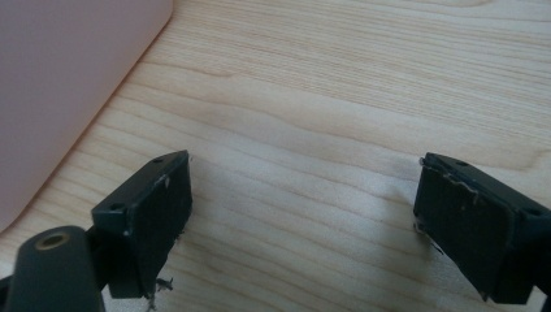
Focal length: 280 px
Input: Camera-to-surface at <546, 125> range in cm?
Output: approximately 13.3cm
Input: At what distance from the camera does the spot at <57, 85> appear in cm?
Output: approximately 13.3cm
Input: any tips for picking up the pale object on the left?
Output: Shift the camera left first to see all of it, since it's cut off by the frame, then choose a grasp.
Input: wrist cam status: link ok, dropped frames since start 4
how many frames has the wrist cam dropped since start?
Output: It has dropped 4 frames since start.
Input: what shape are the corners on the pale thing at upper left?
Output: The corners we can see are rounded.
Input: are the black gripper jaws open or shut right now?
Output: They're open, with a wide gap between them.
